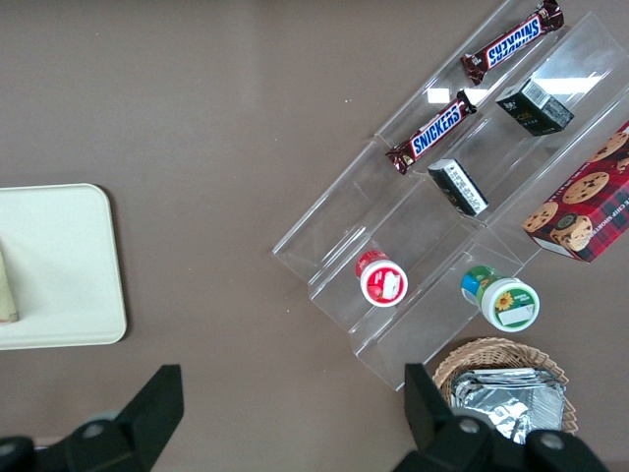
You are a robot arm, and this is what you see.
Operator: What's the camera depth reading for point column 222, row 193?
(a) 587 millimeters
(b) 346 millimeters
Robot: a
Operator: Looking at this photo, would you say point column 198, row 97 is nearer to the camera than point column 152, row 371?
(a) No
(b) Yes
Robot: b
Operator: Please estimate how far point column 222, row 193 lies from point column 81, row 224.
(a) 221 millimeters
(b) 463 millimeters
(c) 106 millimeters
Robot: a
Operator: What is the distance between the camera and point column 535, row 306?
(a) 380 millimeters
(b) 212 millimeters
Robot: a
